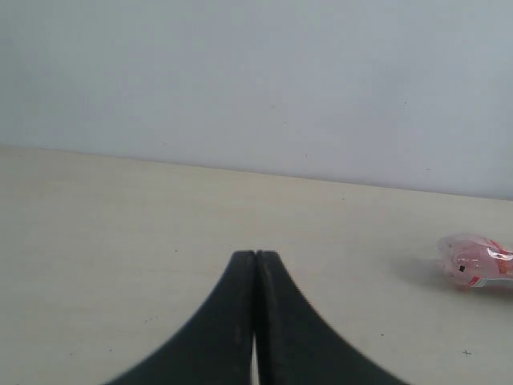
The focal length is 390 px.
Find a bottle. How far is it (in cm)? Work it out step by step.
Location: (476, 262)
Endpoints: (475, 234), (475, 287)
Size in pixels = 287 - 234 = 53 px
Physical size ~ 6.5 cm
Depth = focal length * physical size / size in pixels = 390 * 6.5 / 53 = 47.8 cm
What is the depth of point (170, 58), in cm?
60.7
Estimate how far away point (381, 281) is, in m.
0.489
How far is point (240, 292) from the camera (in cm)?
9.1
